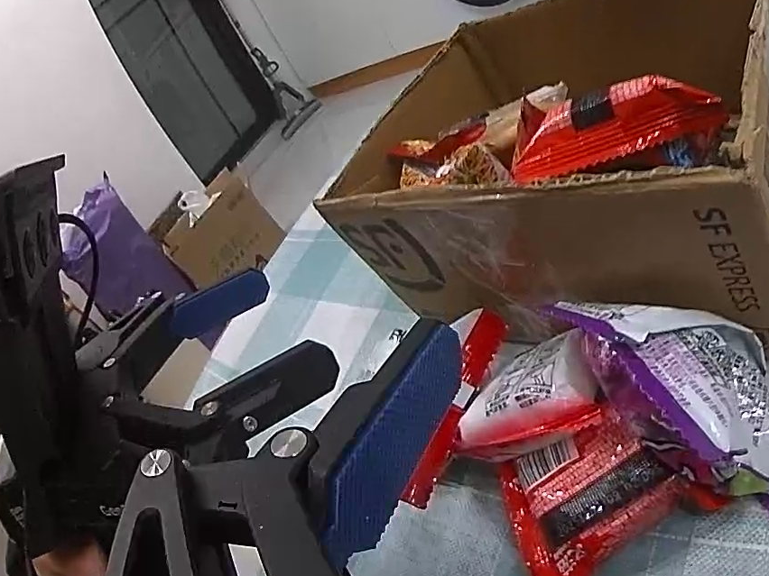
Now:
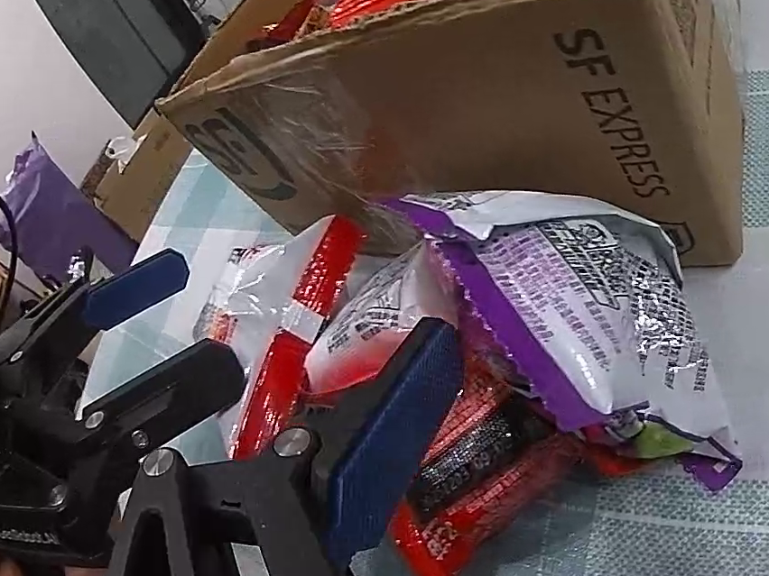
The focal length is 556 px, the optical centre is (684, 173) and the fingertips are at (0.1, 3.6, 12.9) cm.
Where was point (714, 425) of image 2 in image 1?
out of view
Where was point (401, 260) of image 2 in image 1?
[543, 348]
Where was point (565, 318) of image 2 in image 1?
[698, 394]
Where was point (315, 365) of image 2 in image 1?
[469, 424]
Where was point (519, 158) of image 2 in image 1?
[650, 279]
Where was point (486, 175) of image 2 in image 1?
[625, 291]
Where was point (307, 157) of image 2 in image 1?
[465, 264]
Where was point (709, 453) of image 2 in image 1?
out of view
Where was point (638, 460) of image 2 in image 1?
[730, 497]
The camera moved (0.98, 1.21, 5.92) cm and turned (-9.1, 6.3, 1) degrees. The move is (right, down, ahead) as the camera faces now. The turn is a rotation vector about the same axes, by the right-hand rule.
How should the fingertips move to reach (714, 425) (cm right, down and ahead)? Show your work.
Match in image 1: out of view, so can't triangulate
Estimated depth ≈ 13.5 cm
Right of the camera ≈ 0.8 cm
Down from the camera ≈ 6.6 cm
From the fingertips = (right, down, depth) − fingertips = (0.8, 6.6, 13.5) − (0.1, 3.6, 12.9) = (0.7, 3.0, 0.6) cm
Is that point where the fingertips would close? no
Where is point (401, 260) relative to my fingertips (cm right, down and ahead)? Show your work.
Match in image 1: (543, 348)
Lens distortion: too large to triangulate
Estimated depth ≈ 15.9 cm
Right of the camera ≈ -9.0 cm
Down from the camera ≈ 2.8 cm
From the fingertips = (right, down, depth) − fingertips = (-9.0, 2.8, 15.9) − (0.1, 3.6, 12.9) = (-9.1, -0.8, 3.0) cm
Is that point where the fingertips would close? no
